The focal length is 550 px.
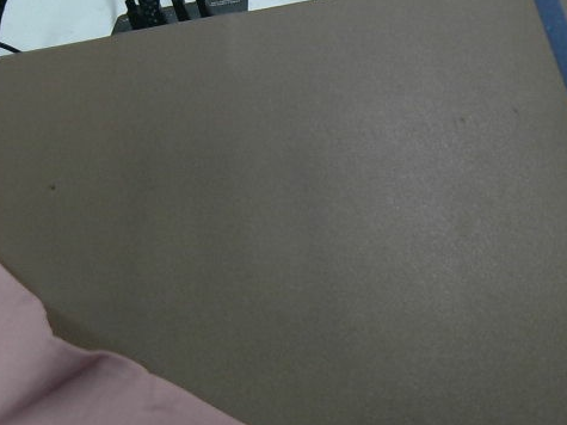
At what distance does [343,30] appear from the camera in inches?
9.69

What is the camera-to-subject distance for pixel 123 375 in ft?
0.636

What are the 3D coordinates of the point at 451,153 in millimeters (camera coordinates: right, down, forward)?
(65, -23, 211)

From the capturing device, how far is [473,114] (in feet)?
0.711

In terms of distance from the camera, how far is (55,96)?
10.10 inches

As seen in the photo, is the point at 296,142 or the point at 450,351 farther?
the point at 296,142

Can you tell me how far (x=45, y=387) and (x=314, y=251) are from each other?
0.347 ft

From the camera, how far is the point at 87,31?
424 mm

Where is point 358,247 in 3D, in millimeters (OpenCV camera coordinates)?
(27, 13, 200)

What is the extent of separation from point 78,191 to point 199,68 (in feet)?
0.247

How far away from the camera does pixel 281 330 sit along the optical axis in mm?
191

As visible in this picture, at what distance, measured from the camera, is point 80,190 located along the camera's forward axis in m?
0.231

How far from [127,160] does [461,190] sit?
0.445 ft

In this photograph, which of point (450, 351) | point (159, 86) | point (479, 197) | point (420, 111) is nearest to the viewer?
point (450, 351)

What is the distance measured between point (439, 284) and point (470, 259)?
0.015 meters

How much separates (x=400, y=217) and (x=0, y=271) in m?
0.156

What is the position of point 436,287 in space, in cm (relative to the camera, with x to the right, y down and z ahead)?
(5.3, 2.6, 18.9)

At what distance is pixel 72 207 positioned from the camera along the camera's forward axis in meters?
0.228

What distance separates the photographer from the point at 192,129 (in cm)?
23.6

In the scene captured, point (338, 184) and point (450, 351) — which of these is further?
point (338, 184)

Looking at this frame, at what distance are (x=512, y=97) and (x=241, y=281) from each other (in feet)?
0.423

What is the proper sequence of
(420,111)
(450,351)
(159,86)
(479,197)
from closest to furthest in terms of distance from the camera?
(450,351) → (479,197) → (420,111) → (159,86)
